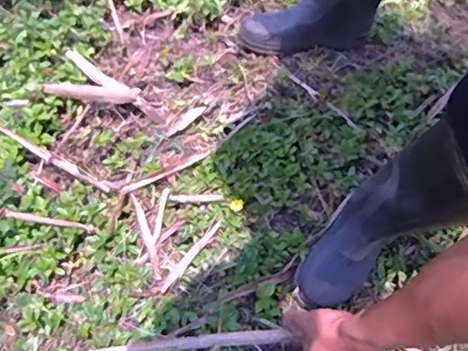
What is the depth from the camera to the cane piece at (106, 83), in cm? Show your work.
Edges: (66, 53), (139, 96)
Actual span parallel to the image plane ~ 16.8 cm
Span in the image = sqrt((139 - 66)**2 + (96 - 53)**2) = 85 px
Focal length ~ 500 px
Distance from the camera = focal length * actual span / span in the image = 500 * 16.8 / 85 = 98.8 cm
